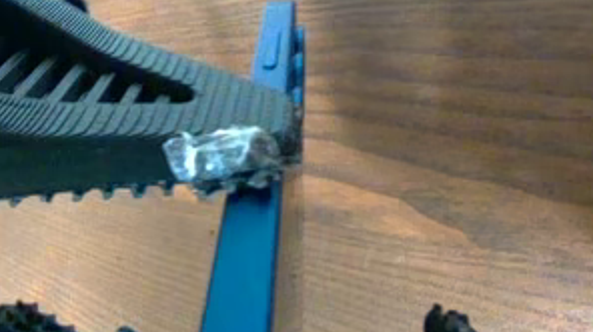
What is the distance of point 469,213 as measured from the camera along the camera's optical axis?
0.236 m

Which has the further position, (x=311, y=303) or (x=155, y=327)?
(x=155, y=327)

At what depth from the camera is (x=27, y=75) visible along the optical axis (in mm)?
98

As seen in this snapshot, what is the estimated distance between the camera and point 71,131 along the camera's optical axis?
2.99 inches

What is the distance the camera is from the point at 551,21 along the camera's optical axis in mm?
234

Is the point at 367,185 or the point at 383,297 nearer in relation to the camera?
the point at 383,297

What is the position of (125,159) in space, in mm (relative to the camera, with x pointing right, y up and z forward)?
(-21, 1, 80)

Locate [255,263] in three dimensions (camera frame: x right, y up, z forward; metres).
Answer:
(-0.005, -0.012, 0.083)

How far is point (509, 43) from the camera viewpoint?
0.244 metres

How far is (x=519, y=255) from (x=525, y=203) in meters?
0.018

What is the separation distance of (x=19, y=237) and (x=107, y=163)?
460mm

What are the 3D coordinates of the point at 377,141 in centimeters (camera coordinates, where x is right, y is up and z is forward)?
(3.4, 1.1, 27.5)

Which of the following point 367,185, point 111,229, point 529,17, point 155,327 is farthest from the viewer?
point 111,229

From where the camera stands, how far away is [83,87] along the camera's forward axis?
0.315 ft

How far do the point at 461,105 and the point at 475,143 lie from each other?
17 millimetres

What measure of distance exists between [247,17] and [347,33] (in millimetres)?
81

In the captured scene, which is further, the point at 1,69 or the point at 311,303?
the point at 311,303

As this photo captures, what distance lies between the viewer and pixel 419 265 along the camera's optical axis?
9.65 inches

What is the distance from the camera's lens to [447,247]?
239 millimetres

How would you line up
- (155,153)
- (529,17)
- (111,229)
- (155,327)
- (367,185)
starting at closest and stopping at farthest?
(155,153) < (529,17) < (367,185) < (155,327) < (111,229)

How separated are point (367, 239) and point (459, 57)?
81 millimetres

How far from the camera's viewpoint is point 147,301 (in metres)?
0.357

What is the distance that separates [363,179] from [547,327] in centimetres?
9.5
